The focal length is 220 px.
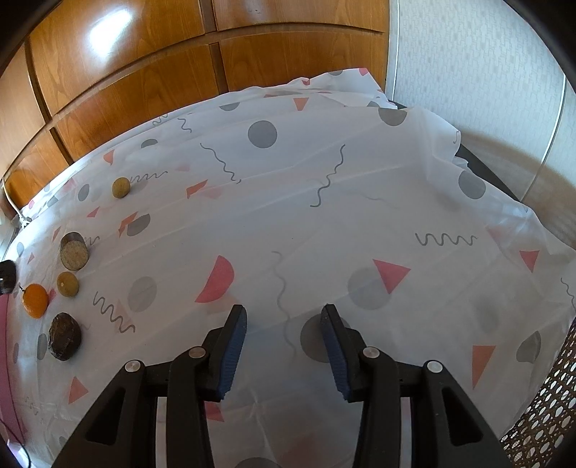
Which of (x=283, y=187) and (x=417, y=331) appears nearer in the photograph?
(x=417, y=331)

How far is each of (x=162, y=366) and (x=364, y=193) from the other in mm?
189

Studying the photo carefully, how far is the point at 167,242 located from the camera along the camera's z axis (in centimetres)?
17.0

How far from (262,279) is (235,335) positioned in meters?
0.054

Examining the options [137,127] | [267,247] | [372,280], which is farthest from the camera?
[137,127]

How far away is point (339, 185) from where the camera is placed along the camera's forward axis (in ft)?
0.612

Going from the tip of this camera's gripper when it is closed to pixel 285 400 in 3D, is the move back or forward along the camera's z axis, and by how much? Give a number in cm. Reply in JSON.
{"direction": "back", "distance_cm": 3.2}

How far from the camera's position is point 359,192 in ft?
0.592

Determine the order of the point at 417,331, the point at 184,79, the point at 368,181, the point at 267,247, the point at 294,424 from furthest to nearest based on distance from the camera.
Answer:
1. the point at 184,79
2. the point at 368,181
3. the point at 267,247
4. the point at 417,331
5. the point at 294,424

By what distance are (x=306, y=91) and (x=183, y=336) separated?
385 mm

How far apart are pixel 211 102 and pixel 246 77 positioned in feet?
0.281

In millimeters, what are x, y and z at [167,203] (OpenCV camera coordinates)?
(-118, -49, 200)

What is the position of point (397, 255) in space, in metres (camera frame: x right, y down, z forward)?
(0.082, 0.003, 0.144)

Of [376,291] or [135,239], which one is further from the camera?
[135,239]

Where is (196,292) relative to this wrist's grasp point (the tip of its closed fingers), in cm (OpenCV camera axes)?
(-6.0, -0.9, 1.1)

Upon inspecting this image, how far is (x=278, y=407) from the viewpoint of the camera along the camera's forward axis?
3.74 inches

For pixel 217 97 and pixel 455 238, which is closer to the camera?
pixel 455 238

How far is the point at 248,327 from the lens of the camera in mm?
124

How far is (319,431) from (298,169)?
0.211 metres

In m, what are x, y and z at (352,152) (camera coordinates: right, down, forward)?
(0.069, -0.099, 0.196)

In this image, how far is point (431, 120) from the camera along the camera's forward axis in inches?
6.23

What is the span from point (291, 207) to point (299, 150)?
7.3 cm

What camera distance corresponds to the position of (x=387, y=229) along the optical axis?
0.518 ft

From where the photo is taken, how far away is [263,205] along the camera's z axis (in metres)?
0.183

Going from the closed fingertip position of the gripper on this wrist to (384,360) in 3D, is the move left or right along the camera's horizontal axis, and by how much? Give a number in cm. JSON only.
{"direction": "right", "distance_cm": 3.6}

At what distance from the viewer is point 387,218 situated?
0.538 ft

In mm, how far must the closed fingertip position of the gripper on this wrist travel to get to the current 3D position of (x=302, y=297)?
14
